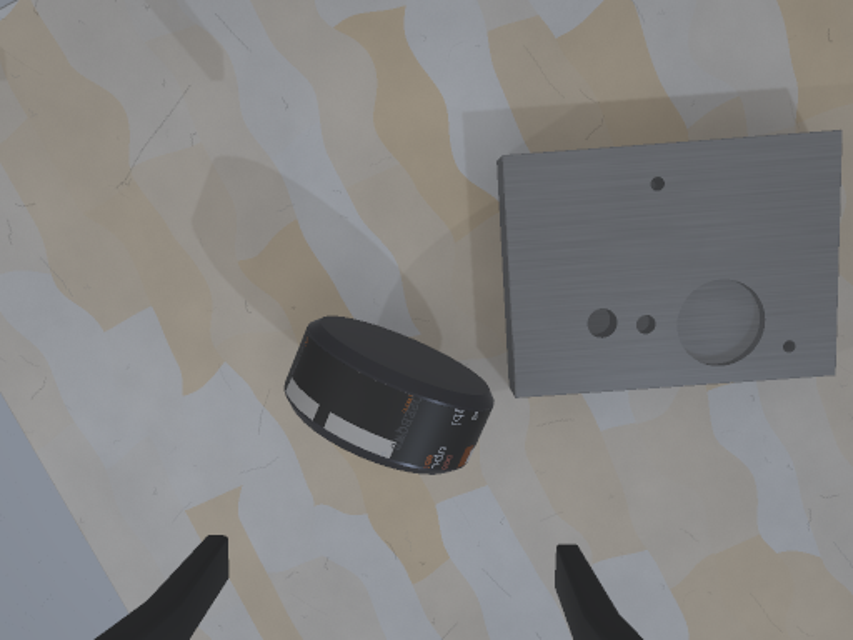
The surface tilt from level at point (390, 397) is 1°.
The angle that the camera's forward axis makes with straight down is 8°.
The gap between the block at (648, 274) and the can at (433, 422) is 1.6 cm.
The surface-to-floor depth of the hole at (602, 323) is 1.1 cm.
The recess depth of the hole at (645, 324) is 0.8 cm.
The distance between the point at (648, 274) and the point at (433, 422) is 12.5 cm.
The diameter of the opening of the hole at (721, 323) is 4.0 cm.
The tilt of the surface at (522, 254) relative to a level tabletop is 0°.
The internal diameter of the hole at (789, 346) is 0.6 cm.
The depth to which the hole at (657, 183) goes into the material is 1.1 cm.
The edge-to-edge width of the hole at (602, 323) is 1.4 cm.
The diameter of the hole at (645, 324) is 0.9 cm.
